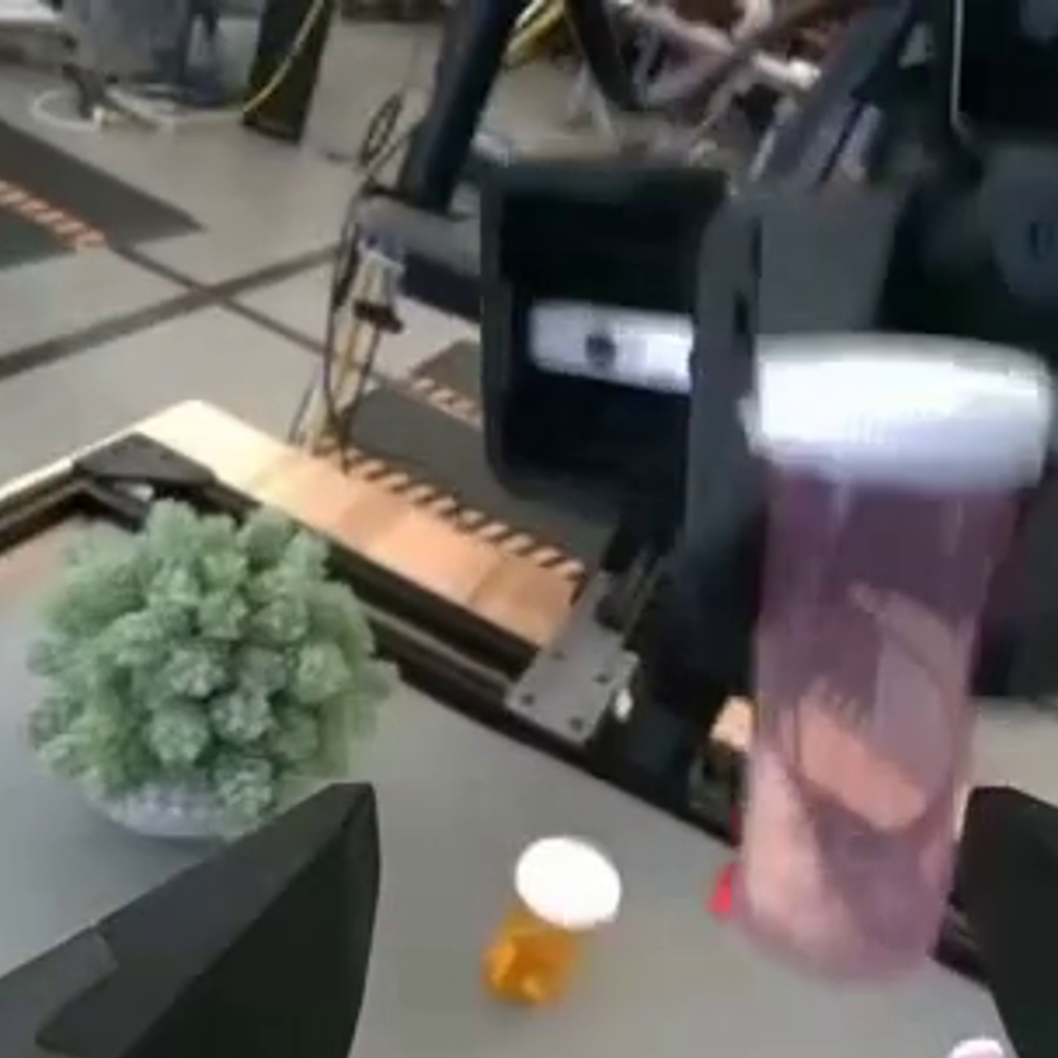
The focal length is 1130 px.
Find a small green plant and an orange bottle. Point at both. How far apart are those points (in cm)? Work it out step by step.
Small green plant: at (203, 662), depth ≈ 41.7 cm
Orange bottle: at (548, 924), depth ≈ 47.1 cm
Offset across the image ≈ 16.7 cm
Depth offset = 47.1 - 41.7 = 5.4 cm
Total distance = √(offset across the image² + depth offset²) = √(16.7² + 5.4²) = 17.6 cm
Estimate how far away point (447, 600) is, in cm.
70.6
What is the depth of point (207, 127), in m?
3.97
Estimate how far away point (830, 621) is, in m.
0.10
